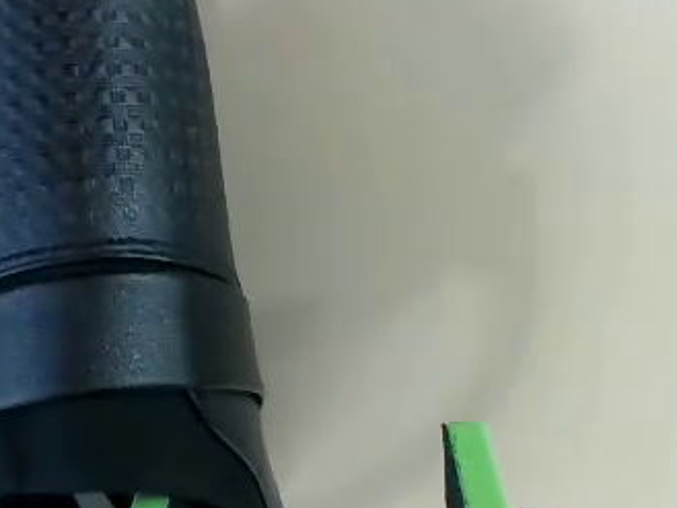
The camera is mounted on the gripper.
Can you tell me which is farther away, the shoe at pixel column 50, row 175 or pixel column 503, row 441?
=> pixel column 503, row 441
Distance from camera: which is greater, pixel column 120, row 311 or pixel column 426, row 373?
=> pixel column 426, row 373
How far is the shoe at pixel column 50, row 175 to pixel column 529, row 305 in cm?
=> 17 cm
Give an estimate of the distance between pixel column 503, row 441 and pixel column 190, row 414. Answer in cm.
=> 17 cm
whats closer to the camera pixel column 529, row 305 or pixel column 190, row 414
=> pixel column 190, row 414
If you measured straight from pixel column 622, row 249 to pixel column 426, row 373 with a ruler, what would you get in cm?
=> 8 cm
Next, the distance between pixel column 420, row 245 and pixel column 120, row 311. Answer in cm.
=> 12 cm
